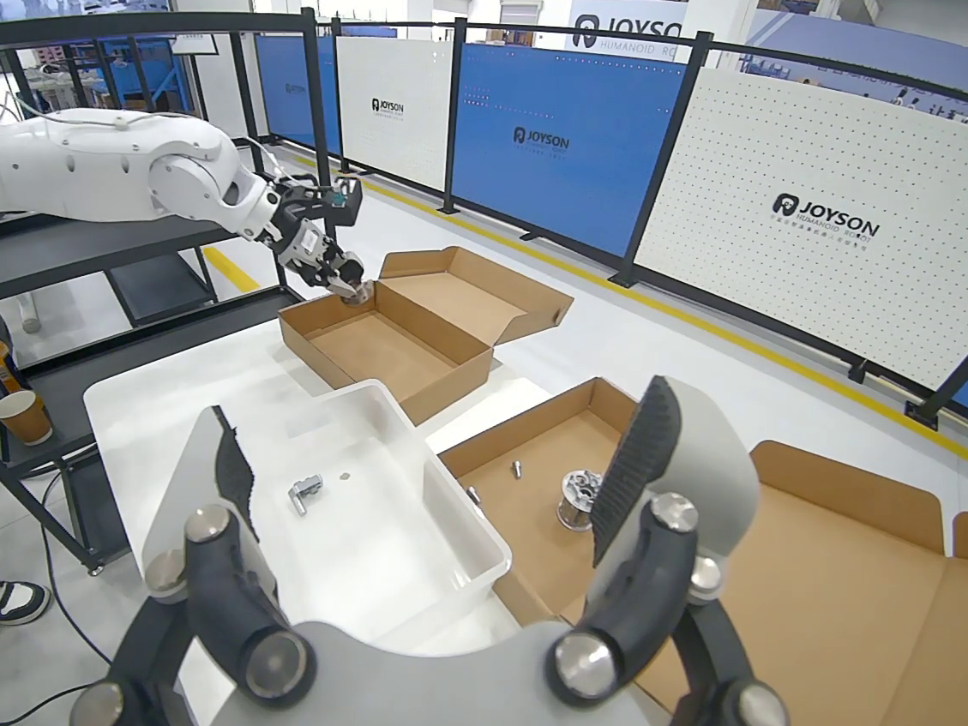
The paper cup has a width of 7.8cm.
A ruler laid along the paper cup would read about 10.9cm.
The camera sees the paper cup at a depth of 72.5cm.
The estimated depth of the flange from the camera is 63.6cm.
